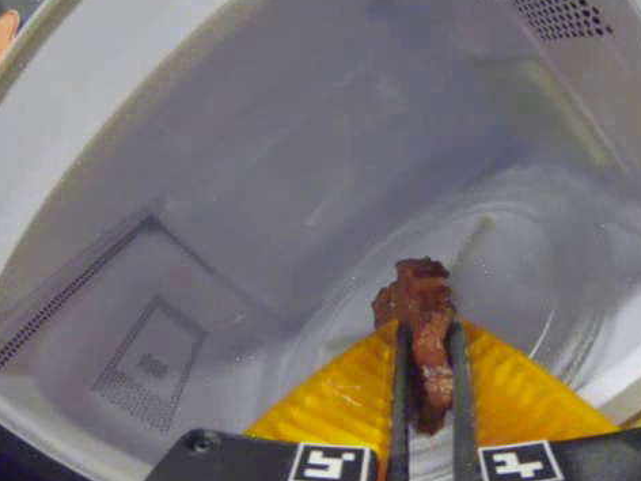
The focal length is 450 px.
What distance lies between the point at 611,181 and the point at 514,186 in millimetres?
104

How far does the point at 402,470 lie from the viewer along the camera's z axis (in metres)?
0.074

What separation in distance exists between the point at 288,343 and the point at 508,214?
21.9 cm

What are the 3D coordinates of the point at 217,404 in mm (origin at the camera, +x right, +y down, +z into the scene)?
(-78, 136, 291)

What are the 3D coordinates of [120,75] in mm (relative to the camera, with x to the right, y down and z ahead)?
(-45, -37, 81)

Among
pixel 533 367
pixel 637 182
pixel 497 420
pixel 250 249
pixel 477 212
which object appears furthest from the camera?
pixel 250 249

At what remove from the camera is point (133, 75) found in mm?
81

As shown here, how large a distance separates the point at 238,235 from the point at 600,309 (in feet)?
1.020

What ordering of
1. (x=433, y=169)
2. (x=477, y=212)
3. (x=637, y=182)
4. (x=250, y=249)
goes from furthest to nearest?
(x=250, y=249) → (x=433, y=169) → (x=477, y=212) → (x=637, y=182)

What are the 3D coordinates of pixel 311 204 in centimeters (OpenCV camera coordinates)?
(-0.8, -3.5, 38.5)

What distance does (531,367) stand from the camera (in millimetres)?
108

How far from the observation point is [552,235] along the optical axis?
0.734 ft

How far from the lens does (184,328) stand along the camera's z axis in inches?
13.71

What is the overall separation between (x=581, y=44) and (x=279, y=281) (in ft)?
1.163

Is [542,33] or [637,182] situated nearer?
[542,33]

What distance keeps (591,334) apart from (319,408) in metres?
0.135

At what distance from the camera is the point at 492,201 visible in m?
0.291

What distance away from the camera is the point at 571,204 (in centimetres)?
22.3

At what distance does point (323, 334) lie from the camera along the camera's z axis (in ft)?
1.116

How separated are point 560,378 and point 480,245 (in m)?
0.130

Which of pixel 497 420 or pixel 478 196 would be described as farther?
pixel 478 196

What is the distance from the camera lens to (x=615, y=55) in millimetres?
93

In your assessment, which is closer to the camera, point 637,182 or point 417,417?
point 417,417
